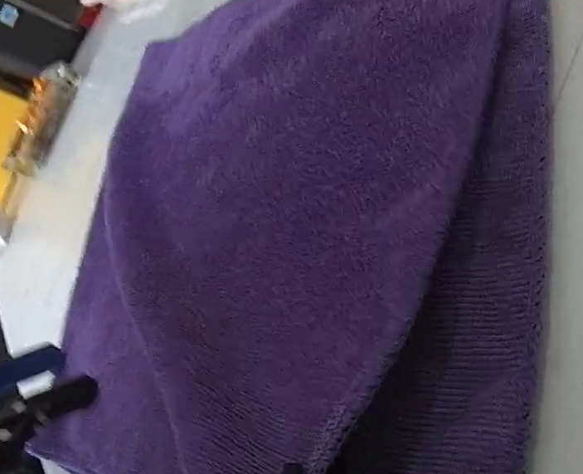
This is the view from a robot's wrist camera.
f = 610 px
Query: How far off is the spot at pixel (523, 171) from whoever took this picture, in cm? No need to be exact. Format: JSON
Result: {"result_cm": 16}
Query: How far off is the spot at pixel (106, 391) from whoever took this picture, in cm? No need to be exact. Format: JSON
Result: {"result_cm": 31}
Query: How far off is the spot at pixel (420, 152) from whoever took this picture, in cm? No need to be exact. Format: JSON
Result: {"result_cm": 19}
